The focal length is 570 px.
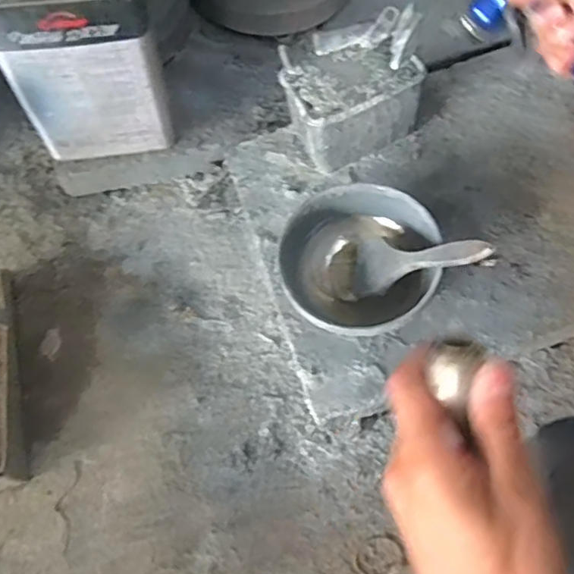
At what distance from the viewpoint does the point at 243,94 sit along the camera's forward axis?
81.1 cm

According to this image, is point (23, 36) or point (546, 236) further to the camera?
point (546, 236)

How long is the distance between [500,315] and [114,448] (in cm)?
47.2

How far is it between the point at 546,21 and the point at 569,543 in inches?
14.60

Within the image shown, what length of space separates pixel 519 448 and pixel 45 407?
24.47 inches

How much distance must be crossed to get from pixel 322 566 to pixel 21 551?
0.33 metres

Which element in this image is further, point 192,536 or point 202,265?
point 202,265

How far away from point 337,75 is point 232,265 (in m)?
0.28

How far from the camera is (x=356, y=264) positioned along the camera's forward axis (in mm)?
634

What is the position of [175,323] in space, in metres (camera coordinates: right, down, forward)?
(-0.144, 0.046, 0.743)

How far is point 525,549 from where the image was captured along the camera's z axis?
0.23 m

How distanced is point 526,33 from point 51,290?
647 mm

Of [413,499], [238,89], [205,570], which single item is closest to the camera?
[413,499]

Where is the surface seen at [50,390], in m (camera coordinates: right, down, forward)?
(-0.294, 0.128, 0.726)

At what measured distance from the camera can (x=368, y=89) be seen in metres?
0.64

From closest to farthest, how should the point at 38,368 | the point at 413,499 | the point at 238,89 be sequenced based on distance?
the point at 413,499 < the point at 38,368 < the point at 238,89

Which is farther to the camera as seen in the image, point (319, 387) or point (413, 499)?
point (319, 387)

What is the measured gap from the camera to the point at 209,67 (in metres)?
0.83

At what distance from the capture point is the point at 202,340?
734mm

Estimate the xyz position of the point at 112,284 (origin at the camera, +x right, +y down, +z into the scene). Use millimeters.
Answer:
(-235, -4, 775)

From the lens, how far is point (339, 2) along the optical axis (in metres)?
0.81

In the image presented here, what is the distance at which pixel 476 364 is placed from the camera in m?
0.25

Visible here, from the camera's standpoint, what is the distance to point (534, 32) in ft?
1.48
